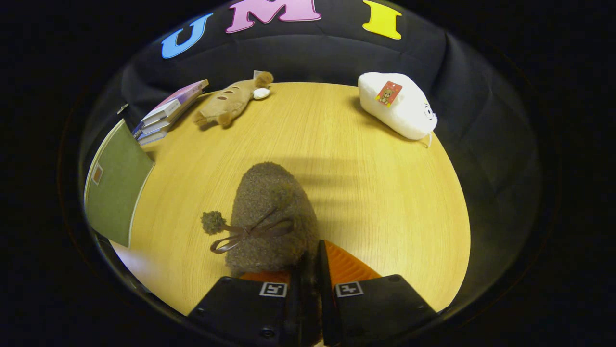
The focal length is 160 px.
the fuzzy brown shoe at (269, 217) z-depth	12 centimeters
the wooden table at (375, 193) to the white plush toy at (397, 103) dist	18 centimeters
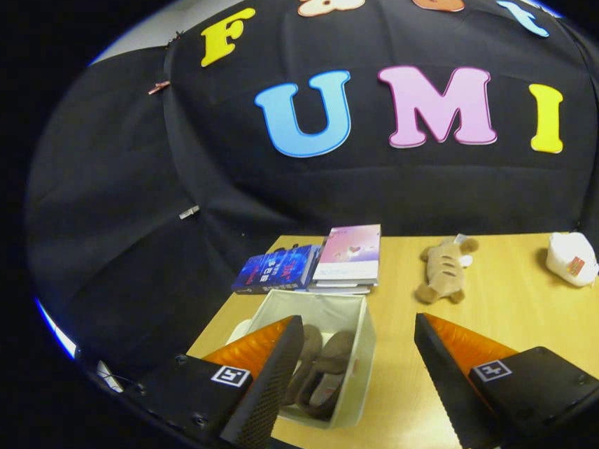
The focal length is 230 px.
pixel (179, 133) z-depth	89 centimeters
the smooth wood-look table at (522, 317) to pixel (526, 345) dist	9 centimeters
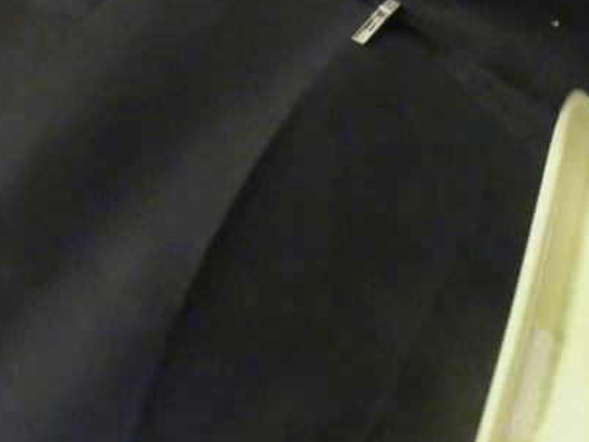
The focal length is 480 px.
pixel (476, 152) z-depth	71 centimeters
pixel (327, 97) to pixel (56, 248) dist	42 centimeters
